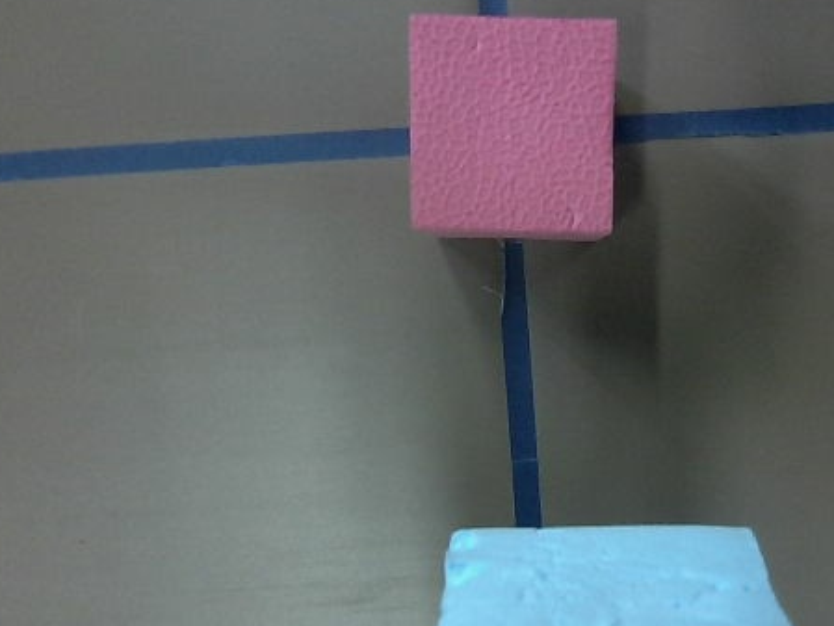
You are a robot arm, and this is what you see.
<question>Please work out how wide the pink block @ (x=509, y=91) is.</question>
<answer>0.057 metres</answer>
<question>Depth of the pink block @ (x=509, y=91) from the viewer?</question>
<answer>0.245 metres</answer>
